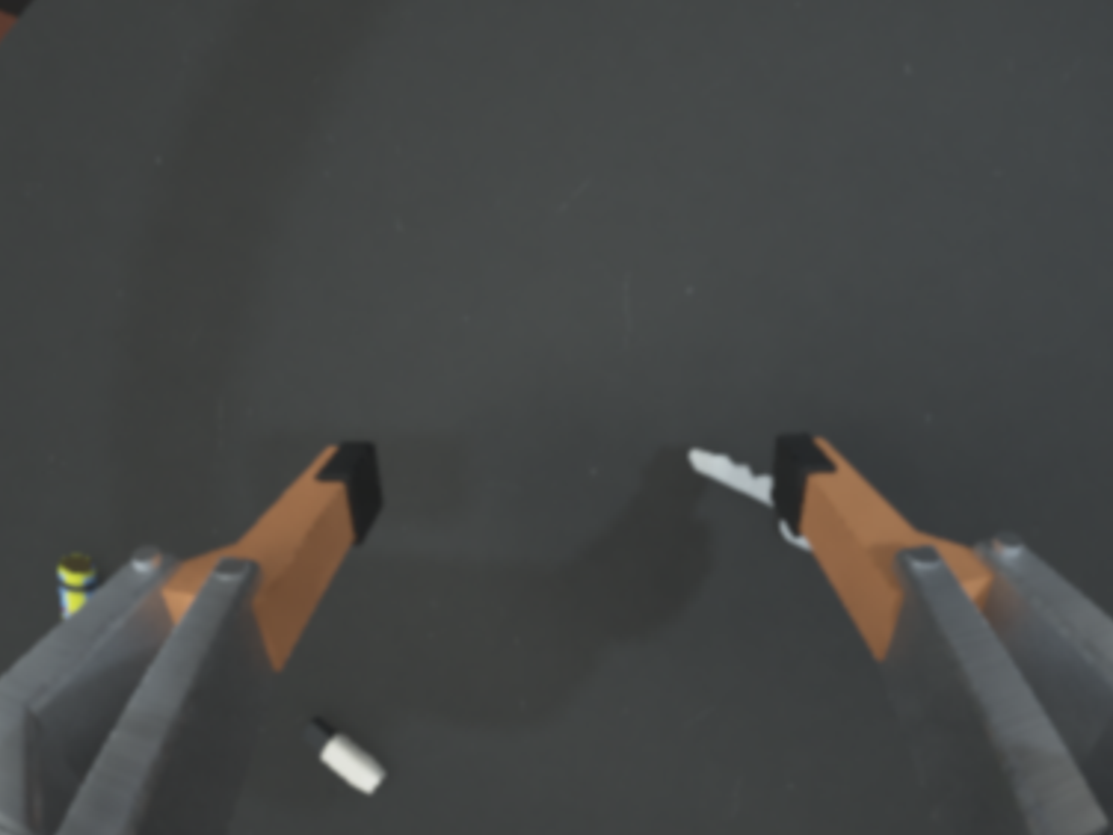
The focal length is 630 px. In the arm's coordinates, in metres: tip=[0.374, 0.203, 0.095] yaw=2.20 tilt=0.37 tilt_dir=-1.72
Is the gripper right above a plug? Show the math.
Plug: at (344, 756)
Where the gripper would land: (627, 434)
Offset right in the picture ≈ -0.104 m
Offset up in the picture ≈ -0.130 m
Picture right, in the arm's axes = (cos(yaw), sin(yaw)) = (cos(2.20), sin(2.20)) = (-0.589, 0.808)
Picture up, in the arm's axes = (-sin(yaw), cos(yaw)) = (-0.808, -0.589)
Move = offset right × picture right + offset up × picture up = -0.104 × (-0.589, 0.808) + (-0.130) × (-0.808, -0.589) = (0.166, -0.007) m
New position = tip + move = (0.374, 0.203) + (0.166, -0.007) = (0.540, 0.196) m
Distance to move = √(0.166² + (-0.007)²) = 0.166 m
Lined up (within 0.02 m)? 0.166 ≥ 0.02, so no
